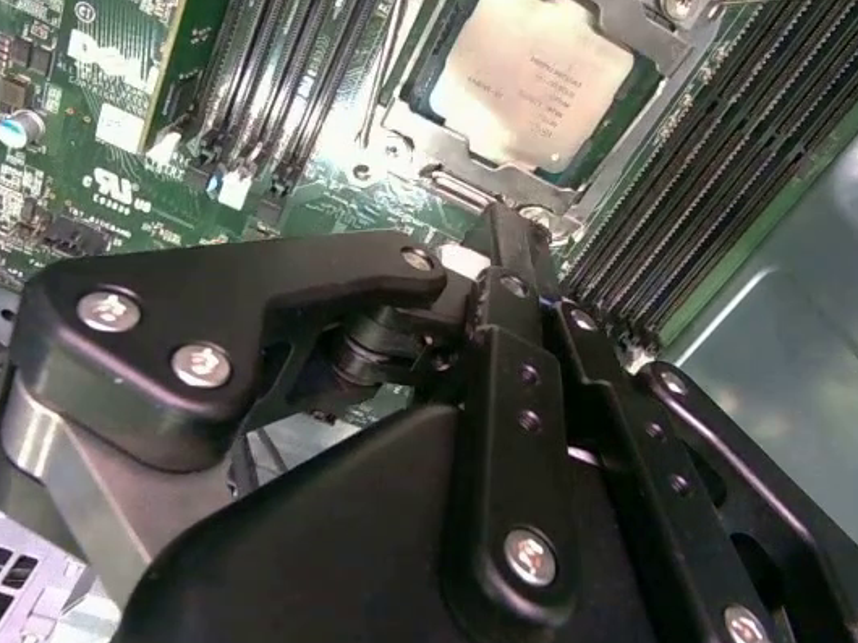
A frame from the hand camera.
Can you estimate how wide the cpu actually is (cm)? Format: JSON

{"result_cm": 4.5}

